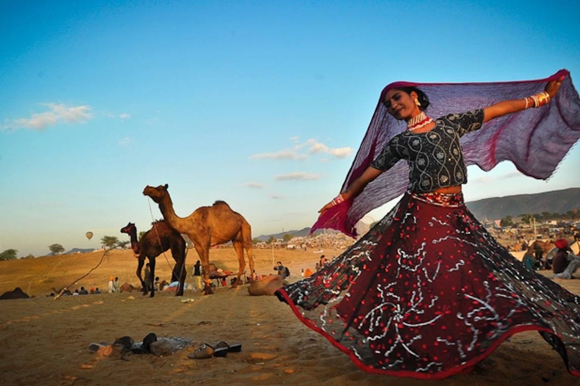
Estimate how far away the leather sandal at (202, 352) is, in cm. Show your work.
Edges: (188, 354), (213, 354)
Actual size ≈ 24.3 cm
Size in pixels = 213 - 188 = 25 px
Focal length ≈ 420 px
Distance from the camera = focal length * actual size / size in pixels = 420 * 24.3 / 25 = 408.2 cm
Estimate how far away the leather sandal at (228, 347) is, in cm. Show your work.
Edges: (215, 346), (242, 347)
Actual size ≈ 27.8 cm
Size in pixels = sqrt((242 - 215)^2 + (347 - 346)^2) = 27 px
Distance from the camera = focal length * actual size / size in pixels = 420 * 27.8 / 27 = 432.4 cm
